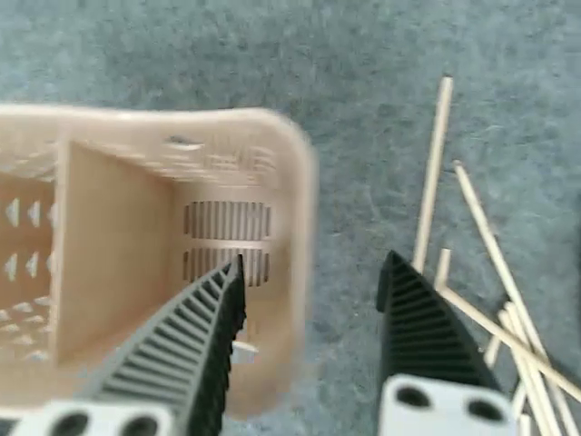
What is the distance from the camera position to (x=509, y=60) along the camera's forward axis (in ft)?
0.71

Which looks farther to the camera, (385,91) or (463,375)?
(385,91)

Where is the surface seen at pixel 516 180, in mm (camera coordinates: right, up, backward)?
(126, 18, -224)

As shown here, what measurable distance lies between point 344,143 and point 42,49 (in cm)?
18.0

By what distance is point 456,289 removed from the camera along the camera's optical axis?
0.22 m

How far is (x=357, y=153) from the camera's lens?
224mm

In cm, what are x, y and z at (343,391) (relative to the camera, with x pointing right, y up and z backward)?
(3.5, -10.1, -23.5)

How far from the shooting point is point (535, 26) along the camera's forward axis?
0.22m

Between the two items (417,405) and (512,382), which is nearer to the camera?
(417,405)

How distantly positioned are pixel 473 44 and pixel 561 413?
0.20m

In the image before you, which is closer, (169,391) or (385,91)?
(169,391)

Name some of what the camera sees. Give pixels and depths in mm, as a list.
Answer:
- carpet (363, 74): 221 mm

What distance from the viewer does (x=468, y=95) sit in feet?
0.72

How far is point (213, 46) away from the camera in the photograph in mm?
226

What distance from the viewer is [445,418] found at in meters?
0.07

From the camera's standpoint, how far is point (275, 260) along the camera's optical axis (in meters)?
0.24

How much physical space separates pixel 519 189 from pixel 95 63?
0.24 meters
